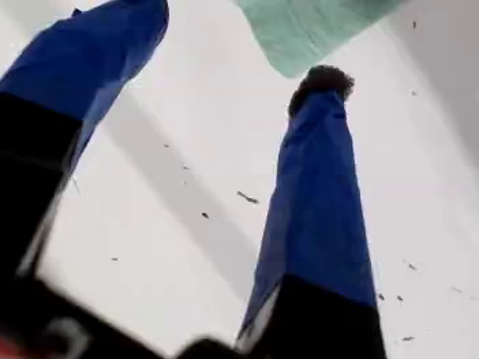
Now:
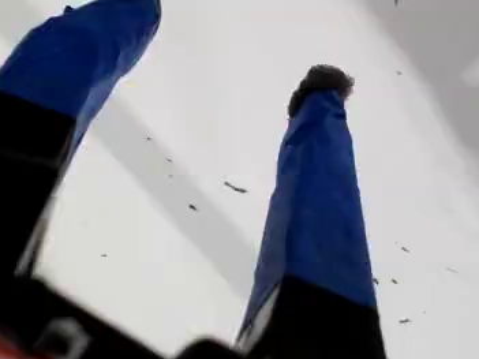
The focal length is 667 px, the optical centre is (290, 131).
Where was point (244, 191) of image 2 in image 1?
[256, 202]
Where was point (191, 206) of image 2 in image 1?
[204, 214]
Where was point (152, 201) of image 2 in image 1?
[166, 208]
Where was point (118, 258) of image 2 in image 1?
[128, 263]
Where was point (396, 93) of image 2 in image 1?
[412, 113]
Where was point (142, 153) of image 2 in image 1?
[160, 160]
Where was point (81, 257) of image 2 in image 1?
[92, 260]
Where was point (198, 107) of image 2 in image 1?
[218, 118]
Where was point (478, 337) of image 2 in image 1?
out of view
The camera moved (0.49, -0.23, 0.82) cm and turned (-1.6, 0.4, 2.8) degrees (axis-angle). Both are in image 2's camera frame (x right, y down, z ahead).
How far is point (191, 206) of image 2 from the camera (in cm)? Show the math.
In image 1: (204, 214)
Lens distortion: small
With the camera's turn undone = (204, 214) rotated by (1.6, -0.4, -2.8) degrees = (203, 199)
Parallax in x = 203 − 191 = 12 px
Pixels from centre = 203 − 290 = -87 px
Depth = (focal length × move right − pixels from centre × move ahead) / parallax = (667 × 0.49 − (-87) × 0.82) / 12 = (326.83 − (-71.34)) / 12 = 398.17 / 12 = 33.2 cm
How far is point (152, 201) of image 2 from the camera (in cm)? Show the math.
In image 1: (166, 208)
Lens distortion: small
With the camera's turn undone = (166, 208) rotated by (1.6, -0.4, -2.8) degrees = (165, 195)
Parallax in x = 165 − 152 = 13 px
Pixels from centre = 165 − 290 = -125 px
Depth = (focal length × move right − pixels from centre × move ahead) / parallax = (667 × 0.49 − (-125) × 0.82) / 13 = (326.83 − (-102.5)) / 13 = 429.33 / 13 = 33.0 cm
